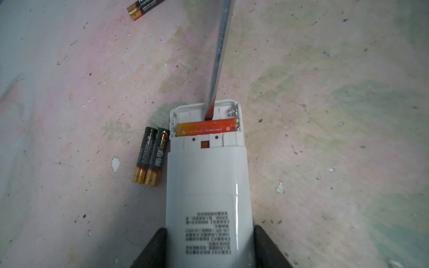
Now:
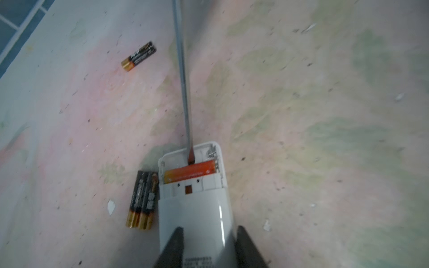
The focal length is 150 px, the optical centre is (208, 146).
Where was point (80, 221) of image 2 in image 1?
[83, 177]
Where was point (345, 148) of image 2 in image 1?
[373, 114]
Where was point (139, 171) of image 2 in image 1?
[147, 128]
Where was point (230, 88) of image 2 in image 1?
[251, 44]
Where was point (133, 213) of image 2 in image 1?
[140, 169]
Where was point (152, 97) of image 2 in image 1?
[162, 51]
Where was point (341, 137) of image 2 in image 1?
[370, 102]
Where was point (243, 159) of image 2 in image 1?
[260, 120]
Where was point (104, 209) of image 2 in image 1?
[109, 166]
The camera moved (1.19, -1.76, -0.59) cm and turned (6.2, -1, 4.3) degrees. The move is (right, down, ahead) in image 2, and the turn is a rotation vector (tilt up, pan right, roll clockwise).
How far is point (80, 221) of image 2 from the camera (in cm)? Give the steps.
Same point in image 1: (83, 177)
Lens distortion: small, but non-square pixels can throw off triangulation
Estimated depth ≈ 15.0 cm
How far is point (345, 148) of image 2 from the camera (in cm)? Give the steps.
Same point in image 1: (373, 114)
Lens distortion: small
Corrected for the turn = (373, 114) rotated by (-6.2, 1, -4.3) degrees = (373, 118)
Parallax in y = 118 − 148 = -30 px
Pixels from centre = 118 − 146 = -28 px
Depth = (focal length × move down − pixels from centre × move ahead) / parallax = (150 × (-1.76) − (-28) × (-0.59)) / (-30) = (-264 − 16.52) / (-30) = -280.52 / (-30) = 9.4 cm
